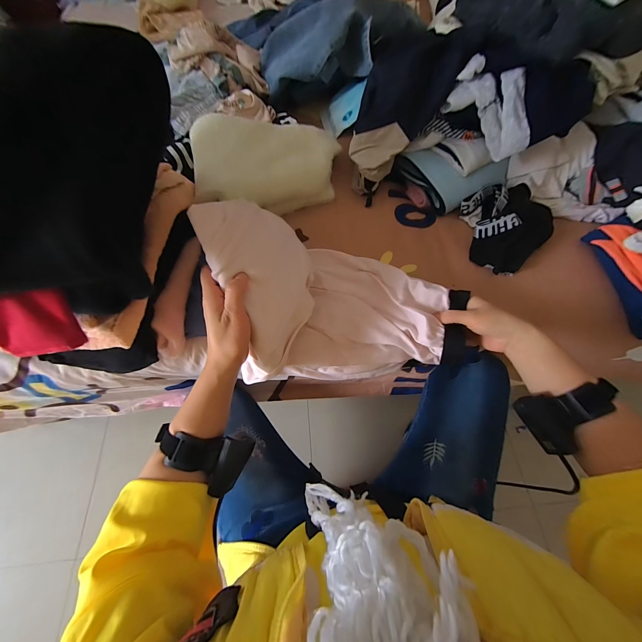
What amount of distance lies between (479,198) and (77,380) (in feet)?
2.544

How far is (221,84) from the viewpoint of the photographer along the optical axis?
1.988 feet

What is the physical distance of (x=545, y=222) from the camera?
497 mm

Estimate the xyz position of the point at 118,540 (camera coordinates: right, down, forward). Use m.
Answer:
(-0.193, 0.209, 0.264)

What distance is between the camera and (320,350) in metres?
0.461

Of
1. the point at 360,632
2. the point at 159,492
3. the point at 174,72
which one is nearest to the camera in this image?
the point at 360,632

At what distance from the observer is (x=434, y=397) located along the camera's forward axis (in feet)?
1.739

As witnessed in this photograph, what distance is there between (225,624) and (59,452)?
1083 mm

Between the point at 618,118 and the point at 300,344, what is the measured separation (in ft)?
2.360

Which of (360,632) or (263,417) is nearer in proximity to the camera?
(360,632)

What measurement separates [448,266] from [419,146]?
0.244m

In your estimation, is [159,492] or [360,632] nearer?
[360,632]

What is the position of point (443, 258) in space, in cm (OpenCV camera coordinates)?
(22.7, -11.6, 51.3)

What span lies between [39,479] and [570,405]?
54.46 inches

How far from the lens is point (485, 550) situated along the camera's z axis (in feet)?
0.687

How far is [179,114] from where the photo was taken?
0.567 meters

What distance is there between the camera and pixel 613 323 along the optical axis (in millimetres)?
506

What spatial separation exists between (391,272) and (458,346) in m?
0.204

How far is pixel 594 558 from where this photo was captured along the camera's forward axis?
232 mm

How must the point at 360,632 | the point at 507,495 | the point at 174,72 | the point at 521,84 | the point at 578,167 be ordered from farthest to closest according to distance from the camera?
the point at 507,495, the point at 174,72, the point at 578,167, the point at 521,84, the point at 360,632

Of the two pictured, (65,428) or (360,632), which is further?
(65,428)

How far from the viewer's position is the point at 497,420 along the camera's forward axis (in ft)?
1.592

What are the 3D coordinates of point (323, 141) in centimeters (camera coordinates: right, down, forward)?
(0.5, -36.0, 55.5)
